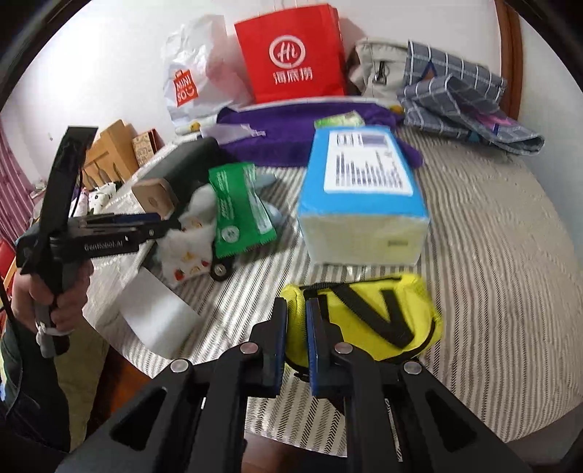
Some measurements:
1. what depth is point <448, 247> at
Approximately 172 millimetres.
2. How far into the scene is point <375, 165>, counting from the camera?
It's about 163 millimetres away.
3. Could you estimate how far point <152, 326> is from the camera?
137 millimetres.
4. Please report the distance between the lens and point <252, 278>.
Point <252, 278> sits about 189 millimetres away.
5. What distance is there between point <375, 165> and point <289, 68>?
About 427 millimetres apart.
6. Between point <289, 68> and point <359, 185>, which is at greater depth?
I think point <289, 68>.
